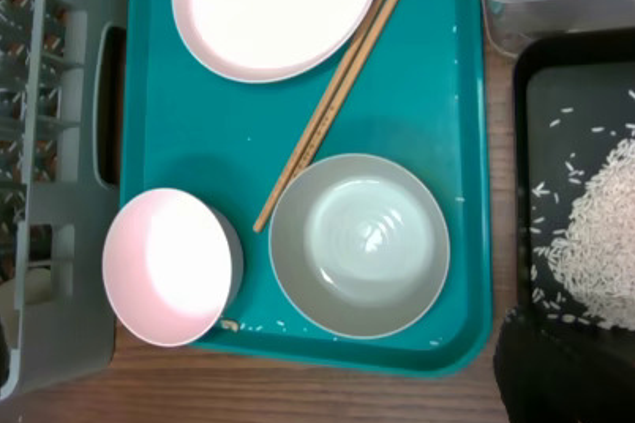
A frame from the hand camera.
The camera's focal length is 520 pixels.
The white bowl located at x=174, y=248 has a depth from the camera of 44.4 cm.
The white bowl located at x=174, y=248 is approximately 11.2 cm in width.
